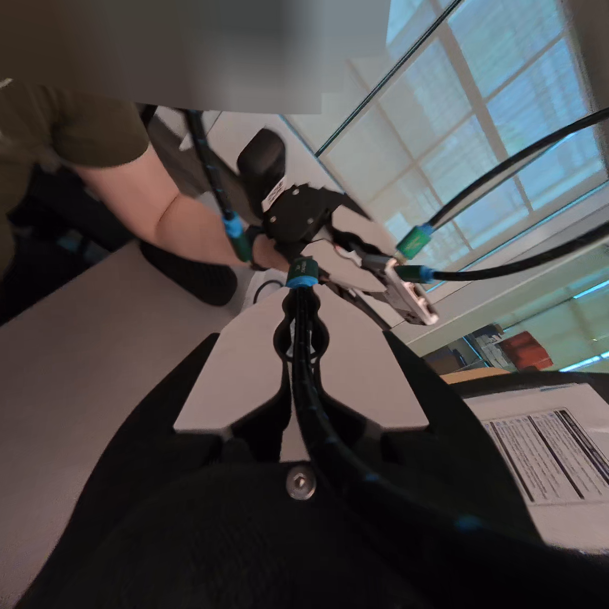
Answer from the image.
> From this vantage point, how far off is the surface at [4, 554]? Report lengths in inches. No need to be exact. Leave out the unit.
8
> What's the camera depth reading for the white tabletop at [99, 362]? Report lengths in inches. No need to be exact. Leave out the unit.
12
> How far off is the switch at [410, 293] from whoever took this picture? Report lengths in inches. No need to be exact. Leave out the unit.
9
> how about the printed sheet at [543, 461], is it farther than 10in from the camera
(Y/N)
Y
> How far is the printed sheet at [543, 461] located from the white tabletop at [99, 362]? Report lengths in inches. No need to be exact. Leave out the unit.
25
